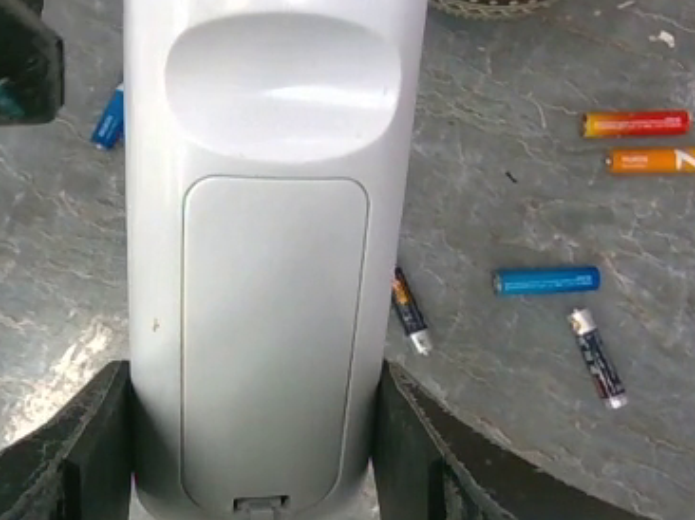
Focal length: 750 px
Between the spot at (x=147, y=8) and the spot at (x=534, y=297), the one that comes first in depth is the spot at (x=147, y=8).
The spot at (x=397, y=407) sits 119 mm from the camera.
The estimated distance from the spot at (x=534, y=297) to the spot at (x=418, y=188) is 68 mm.
From the viewpoint of this photo, the spot at (x=75, y=505) is 85 mm away.
Depth comparison of the spot at (x=236, y=88) and the spot at (x=418, y=188): the farther is the spot at (x=418, y=188).
The estimated distance from the spot at (x=75, y=505) to the spot at (x=236, y=88) is 59 mm.
